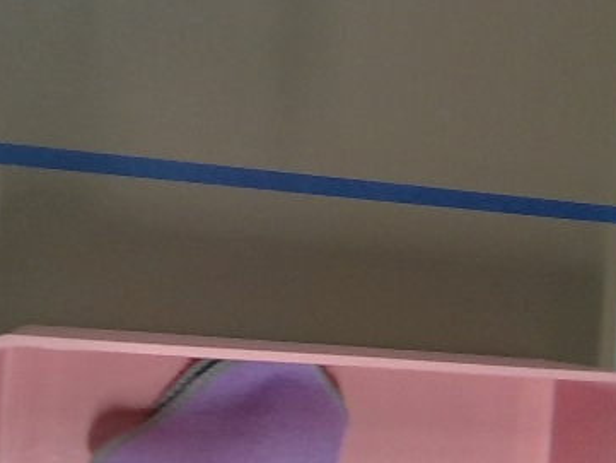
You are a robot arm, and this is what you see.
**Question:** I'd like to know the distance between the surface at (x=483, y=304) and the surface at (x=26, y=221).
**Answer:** 25 centimetres

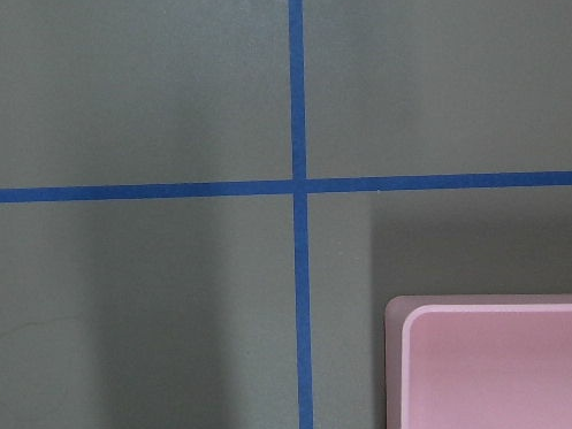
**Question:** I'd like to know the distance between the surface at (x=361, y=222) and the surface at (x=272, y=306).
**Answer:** 9 centimetres

